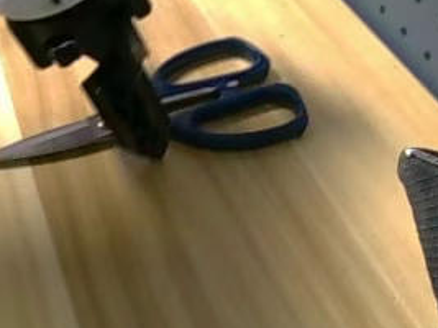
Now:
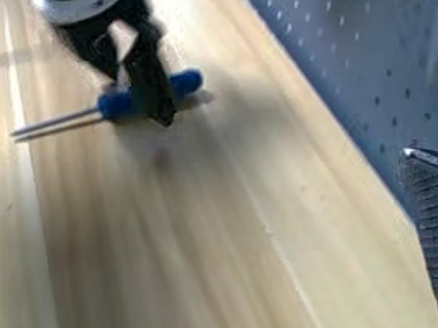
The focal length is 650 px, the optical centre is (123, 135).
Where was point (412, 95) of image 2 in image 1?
out of view
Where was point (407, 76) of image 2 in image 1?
out of view
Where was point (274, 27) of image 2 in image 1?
out of view
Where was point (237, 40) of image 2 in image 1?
out of view
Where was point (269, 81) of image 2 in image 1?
out of view
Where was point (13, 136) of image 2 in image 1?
out of view
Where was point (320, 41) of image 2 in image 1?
out of view
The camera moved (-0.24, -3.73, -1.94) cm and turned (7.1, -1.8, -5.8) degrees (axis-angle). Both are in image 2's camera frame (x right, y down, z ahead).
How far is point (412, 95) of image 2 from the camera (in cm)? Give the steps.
In image 1: out of view, so can't triangulate
Estimated depth ≈ 42.7 cm
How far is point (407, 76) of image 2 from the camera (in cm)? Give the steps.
In image 1: out of view, so can't triangulate
Estimated depth ≈ 42.8 cm
